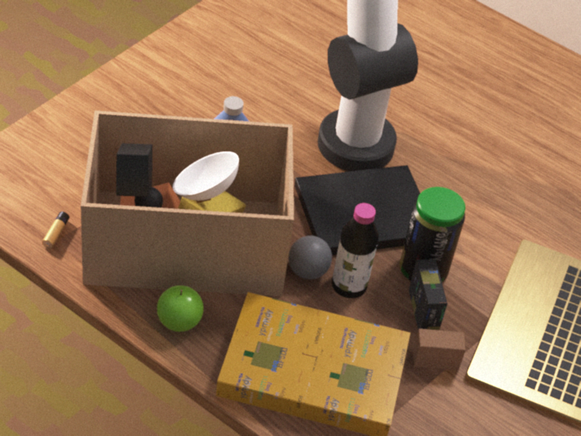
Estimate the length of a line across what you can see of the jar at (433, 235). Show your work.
True span ≈ 7.6 cm
Endpoints: (408, 229), (457, 242)
Span in the image = √((457 − 408)² + (242 − 229)²) = 51 px
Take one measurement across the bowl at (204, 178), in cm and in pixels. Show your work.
True span ≈ 10.1 cm
Endpoints: (177, 193), (238, 162)
Span in the image = √((238 − 177)² + (193 − 162)²) = 68 px
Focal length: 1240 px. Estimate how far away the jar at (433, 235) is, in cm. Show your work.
Distance = focal length × true span / span in the image = 1240 × 7.6 / 51 = 184.8 cm
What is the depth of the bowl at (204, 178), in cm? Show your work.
Distance = focal length × true span / span in the image = 1240 × 10.1 / 68 = 184.2 cm
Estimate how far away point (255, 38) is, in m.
2.308
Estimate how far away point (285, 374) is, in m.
1.742
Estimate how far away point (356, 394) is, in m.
1.731
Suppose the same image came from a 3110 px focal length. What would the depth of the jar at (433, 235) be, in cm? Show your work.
Distance = focal length × true span / span in the image = 3110 × 7.6 / 51 = 463.5 cm
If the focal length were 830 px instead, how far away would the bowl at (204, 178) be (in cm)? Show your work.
Distance = focal length × true span / span in the image = 830 × 10.1 / 68 = 123.3 cm
